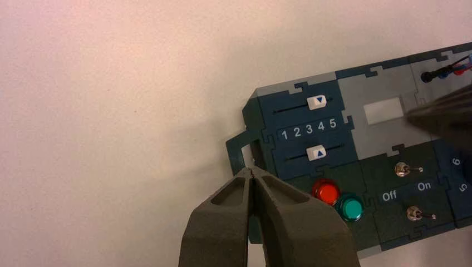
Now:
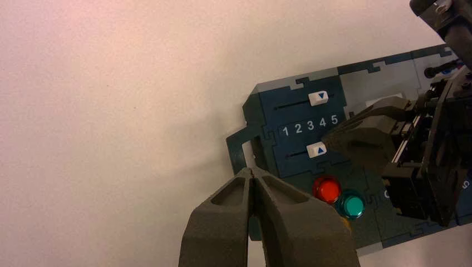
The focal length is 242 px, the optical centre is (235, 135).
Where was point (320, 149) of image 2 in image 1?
[319, 153]
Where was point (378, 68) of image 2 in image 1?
[375, 72]
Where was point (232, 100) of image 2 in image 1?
[232, 104]
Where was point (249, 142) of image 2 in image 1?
[248, 146]
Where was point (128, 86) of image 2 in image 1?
[129, 90]
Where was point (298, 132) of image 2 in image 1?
[297, 135]
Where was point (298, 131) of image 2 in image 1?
[296, 135]
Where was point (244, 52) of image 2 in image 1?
[243, 56]
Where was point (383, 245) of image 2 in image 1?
[382, 248]
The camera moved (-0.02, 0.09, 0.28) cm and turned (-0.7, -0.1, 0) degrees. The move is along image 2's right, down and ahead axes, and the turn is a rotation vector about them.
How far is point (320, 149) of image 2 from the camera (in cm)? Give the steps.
In image 1: (319, 153)
Lens distortion: small
Corrected for the turn = (319, 153) rotated by (0.7, 0.1, 0) degrees = (319, 150)
Shift in x = 319 − 320 = -1 px, too small to triangulate
Estimated depth ≈ 26.1 cm
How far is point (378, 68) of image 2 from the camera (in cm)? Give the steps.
In image 1: (375, 72)
Lens distortion: small
Corrected for the turn = (375, 72) rotated by (0.7, 0.1, 0) degrees = (376, 69)
Shift in x = 376 − 378 = -2 px, too small to triangulate
Estimated depth ≈ 28.8 cm
